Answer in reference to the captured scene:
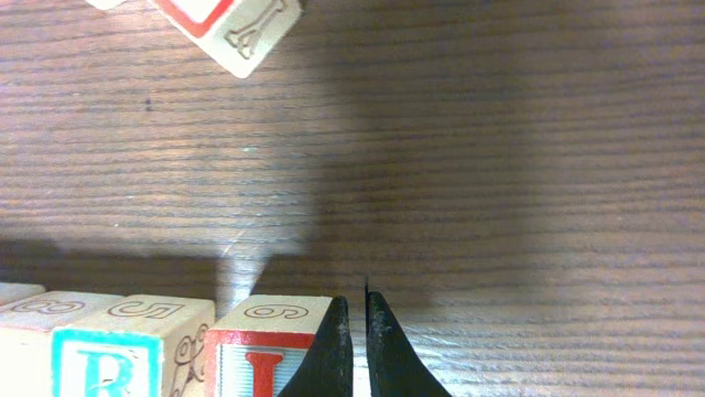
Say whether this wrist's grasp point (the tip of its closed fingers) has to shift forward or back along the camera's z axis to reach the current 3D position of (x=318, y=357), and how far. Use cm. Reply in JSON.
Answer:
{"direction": "back", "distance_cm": 3.0}

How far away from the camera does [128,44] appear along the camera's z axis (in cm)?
11.9

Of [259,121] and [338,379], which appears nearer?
[338,379]

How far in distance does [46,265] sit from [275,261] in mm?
81

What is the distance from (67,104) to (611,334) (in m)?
0.19

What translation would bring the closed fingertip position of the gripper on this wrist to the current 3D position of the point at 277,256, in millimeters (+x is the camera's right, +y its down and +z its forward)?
(-23, -16, 21)

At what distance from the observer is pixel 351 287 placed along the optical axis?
114 mm

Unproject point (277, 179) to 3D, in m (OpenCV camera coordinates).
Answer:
(-0.023, -0.006, 0.116)

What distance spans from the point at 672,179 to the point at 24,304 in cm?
19.9

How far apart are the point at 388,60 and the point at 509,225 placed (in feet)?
0.21

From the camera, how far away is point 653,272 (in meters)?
0.11

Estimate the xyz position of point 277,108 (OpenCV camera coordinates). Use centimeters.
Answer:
(-2.3, -2.9, 11.6)

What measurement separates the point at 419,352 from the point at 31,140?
0.15 meters

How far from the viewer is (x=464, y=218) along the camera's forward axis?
111 millimetres

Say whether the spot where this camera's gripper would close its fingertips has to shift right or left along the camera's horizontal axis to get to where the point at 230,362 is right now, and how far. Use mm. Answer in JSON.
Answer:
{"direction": "left", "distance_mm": 29}

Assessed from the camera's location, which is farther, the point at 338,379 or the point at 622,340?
the point at 622,340

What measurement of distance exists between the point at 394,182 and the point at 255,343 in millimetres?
61

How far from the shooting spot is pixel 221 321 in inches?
3.73

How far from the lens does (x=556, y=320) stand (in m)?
0.11

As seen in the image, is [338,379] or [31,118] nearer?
[338,379]

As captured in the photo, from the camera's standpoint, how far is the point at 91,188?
0.396ft

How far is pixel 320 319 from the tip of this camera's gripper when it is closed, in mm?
8

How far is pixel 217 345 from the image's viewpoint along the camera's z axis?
8.8 cm

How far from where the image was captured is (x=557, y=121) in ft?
0.36

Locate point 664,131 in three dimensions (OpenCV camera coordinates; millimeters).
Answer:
(95, -20, 107)
